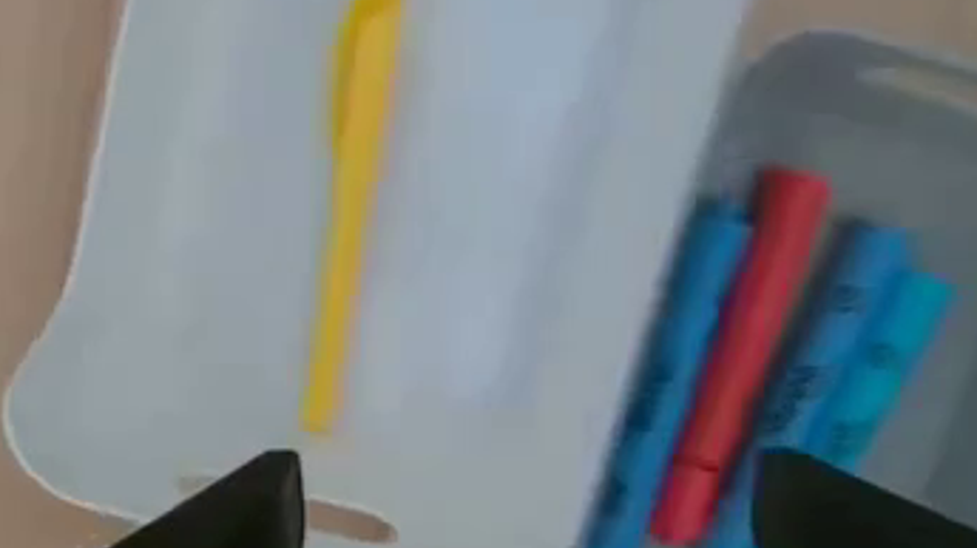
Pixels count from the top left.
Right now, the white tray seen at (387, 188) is 7 inches from the gripper tips.
